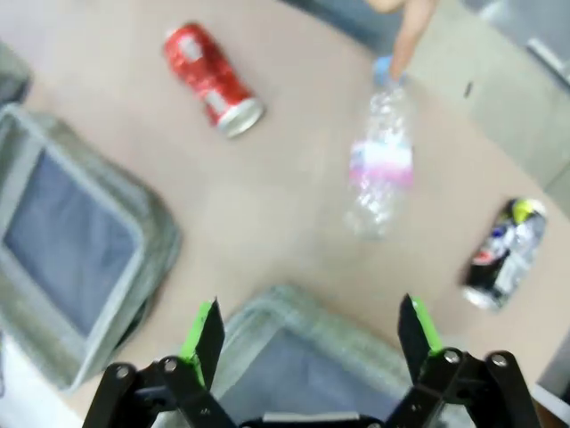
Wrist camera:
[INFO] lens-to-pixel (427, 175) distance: 30.9 centimeters
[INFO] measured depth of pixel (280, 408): 30.6 centimeters
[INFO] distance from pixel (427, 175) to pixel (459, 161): 4.2 centimeters
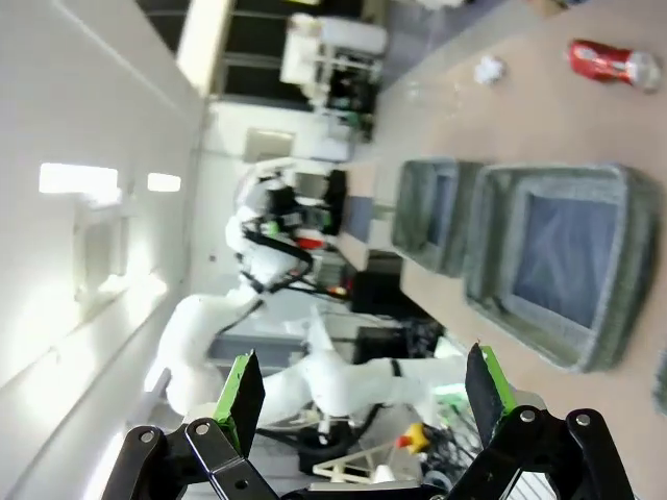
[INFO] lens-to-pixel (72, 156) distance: 206.2 centimeters
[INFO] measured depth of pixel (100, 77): 220.7 centimeters
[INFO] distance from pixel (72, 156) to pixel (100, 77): 66.2 centimeters
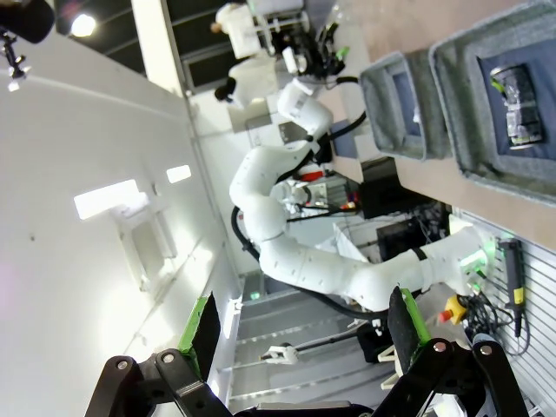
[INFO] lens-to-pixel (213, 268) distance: 469.8 centimeters
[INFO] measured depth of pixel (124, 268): 239.1 centimeters
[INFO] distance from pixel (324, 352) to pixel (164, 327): 222.7 centimeters
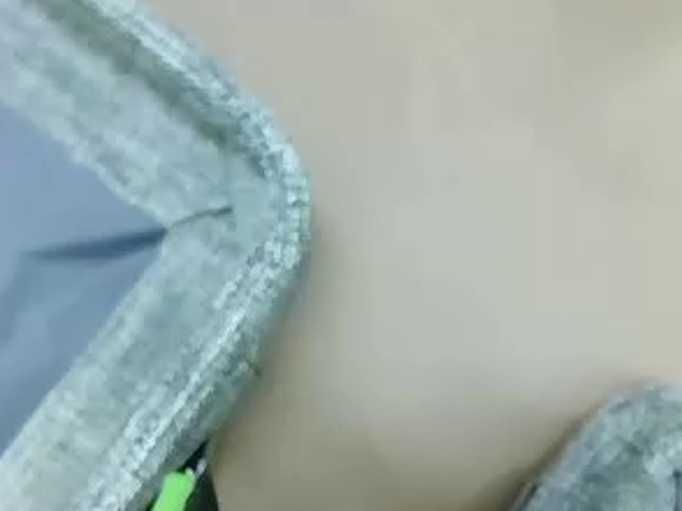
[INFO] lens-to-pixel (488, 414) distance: 25.0 centimeters
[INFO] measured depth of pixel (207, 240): 23.7 centimeters
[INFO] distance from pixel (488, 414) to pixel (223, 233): 9.5 centimeters
